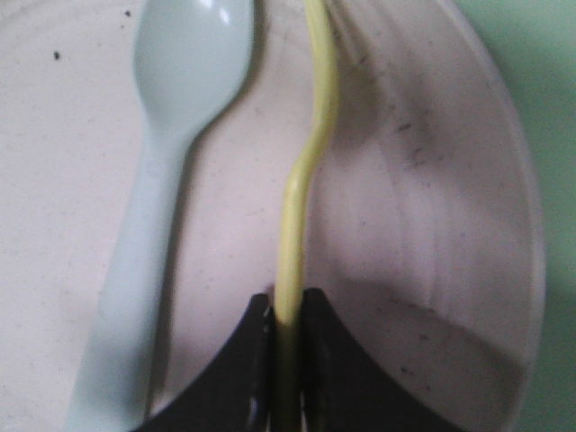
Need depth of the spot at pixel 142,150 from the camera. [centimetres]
I'd say 12.4 cm.
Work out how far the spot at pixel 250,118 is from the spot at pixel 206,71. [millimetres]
It comes to 17 mm.
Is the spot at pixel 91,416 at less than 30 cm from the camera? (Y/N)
Y.
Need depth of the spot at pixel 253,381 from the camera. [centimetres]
Its depth is about 7.4 cm.
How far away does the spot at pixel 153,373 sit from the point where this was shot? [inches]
The depth is 4.9 in.
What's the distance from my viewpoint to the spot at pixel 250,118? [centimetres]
The depth is 12.5 cm.
